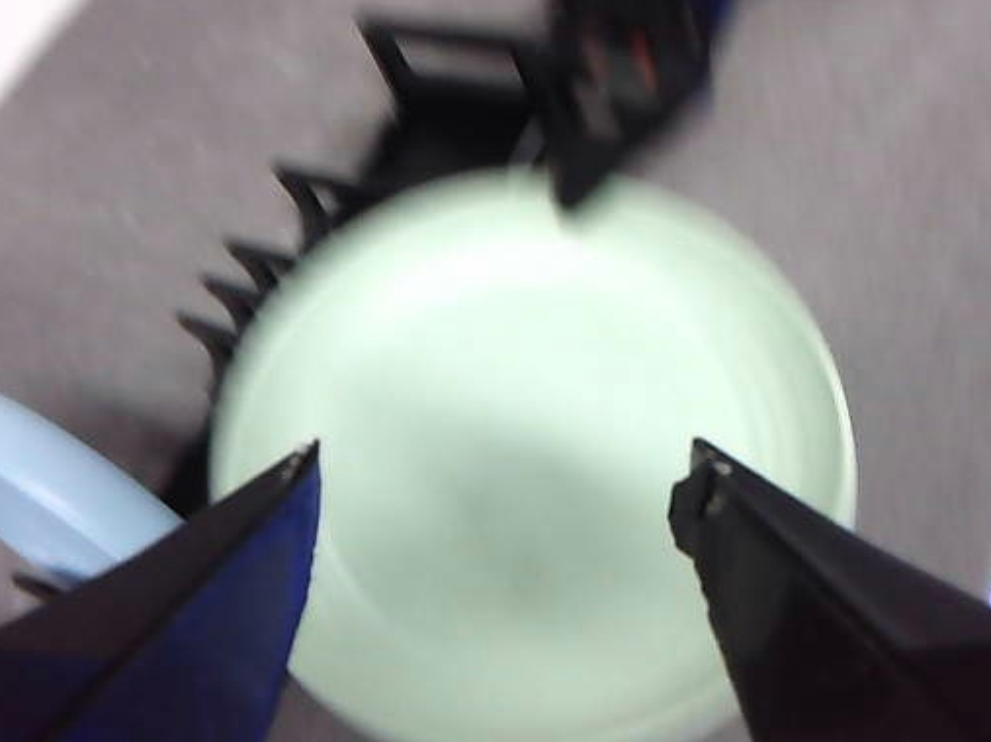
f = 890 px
[request] How far are you from the green plate @ (528, 455)? Measure from the fingertips. Tell me briefly.
[reply] I'd put it at 19.7 centimeters.
[request] How much lateral travel brings the tool tip in line with the blue plate @ (0, 477)? Tell me briefly.
[reply] Close to 16.1 centimeters left.
[request] For the gripper to line up with the blue plate @ (0, 477), what vertical move in the gripper's own frame is needed? Tell me briefly.
[reply] Roughly 8.4 centimeters down.
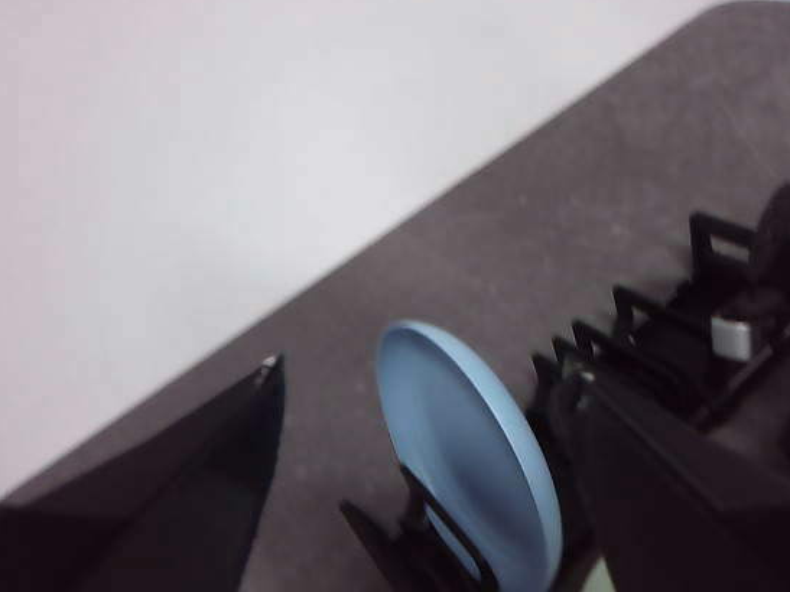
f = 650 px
[request] How far are you from the light blue plate @ (477, 455)? Measure from the fingertips. Tell me briefly.
[reply] I'd put it at 35.9 centimeters.
